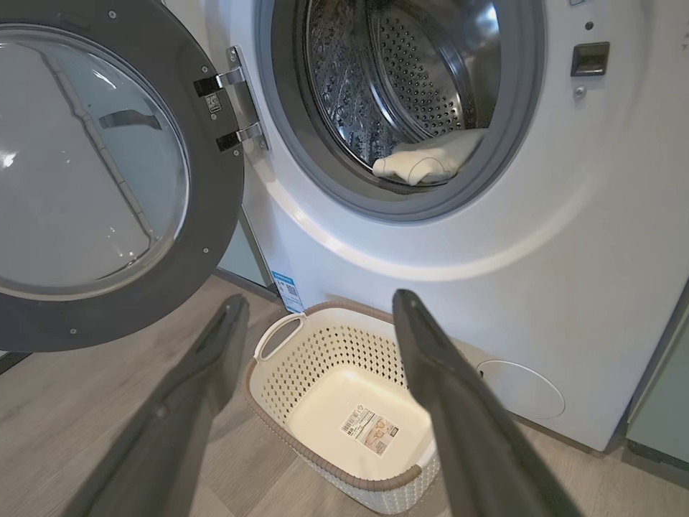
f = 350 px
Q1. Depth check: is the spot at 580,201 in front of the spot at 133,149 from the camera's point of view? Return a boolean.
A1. true

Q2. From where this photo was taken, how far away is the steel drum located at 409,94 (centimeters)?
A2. 64.2 centimeters

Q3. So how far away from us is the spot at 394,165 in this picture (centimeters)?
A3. 45.4 centimeters

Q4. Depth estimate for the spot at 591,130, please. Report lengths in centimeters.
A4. 26.0 centimeters

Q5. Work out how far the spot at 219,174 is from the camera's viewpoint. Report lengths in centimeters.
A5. 45.5 centimeters

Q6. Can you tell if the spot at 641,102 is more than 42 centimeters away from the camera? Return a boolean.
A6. false

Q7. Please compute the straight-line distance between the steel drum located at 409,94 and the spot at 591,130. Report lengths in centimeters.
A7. 43.9 centimeters

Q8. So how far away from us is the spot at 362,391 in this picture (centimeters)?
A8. 58.6 centimeters

